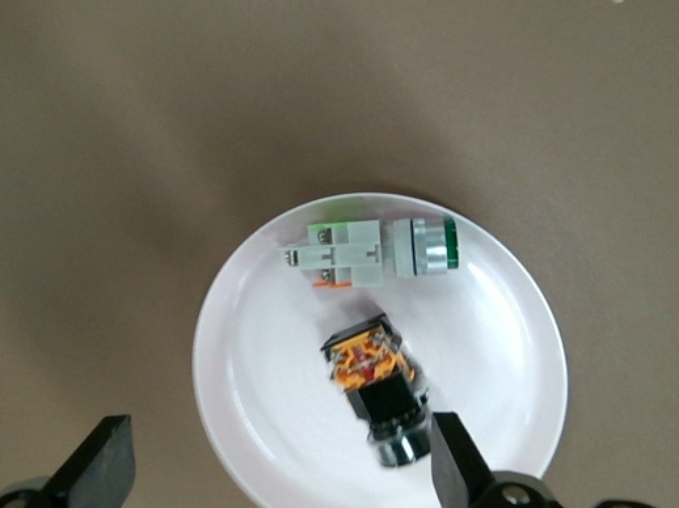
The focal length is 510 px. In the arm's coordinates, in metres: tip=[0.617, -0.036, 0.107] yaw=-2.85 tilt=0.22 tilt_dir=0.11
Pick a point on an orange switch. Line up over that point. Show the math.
Orange switch: pixel (376, 384)
Spot straight below the gripper: (329, 345)
Gap right in the image ≈ 0.023 m
Gap up in the image ≈ -0.016 m
Image right, in the arm's axes = (cos(yaw), sin(yaw)) = (cos(-2.85), sin(-2.85)) = (-0.958, -0.287)
Image up, in the arm's axes = (-sin(yaw), cos(yaw)) = (0.287, -0.958)
Move = gap right × image right + gap up × image up = 0.023 × (-0.958, -0.287) + (-0.016) × (0.287, -0.958) = (-0.027, 0.009) m
Goal = tip + move = (0.617, -0.036) + (-0.027, 0.009) = (0.590, -0.027) m
Distance to move = √((-0.027)² + 0.009²) = 0.028 m
Lined up to begin with (within 0.02 m)? 0.028 ≥ 0.02, so no
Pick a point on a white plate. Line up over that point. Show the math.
White plate: pixel (261, 424)
Spot straight below the gripper: (329, 345)
Gap right in the image ≈ -0.043 m
Gap up in the image ≈ -0.052 m
Image right, in the arm's axes = (cos(yaw), sin(yaw)) = (cos(-2.85), sin(-2.85)) = (-0.958, -0.287)
Image up, in the arm's axes = (-sin(yaw), cos(yaw)) = (0.287, -0.958)
Move = gap right × image right + gap up × image up = -0.043 × (-0.958, -0.287) + (-0.052) × (0.287, -0.958) = (0.026, 0.062) m
Goal = tip + move = (0.617, -0.036) + (0.026, 0.062) = (0.643, 0.026) m
Distance to move = √(0.026² + 0.062²) = 0.067 m
Lined up to begin with (within 0.02 m)? 0.067 ≥ 0.02, so no
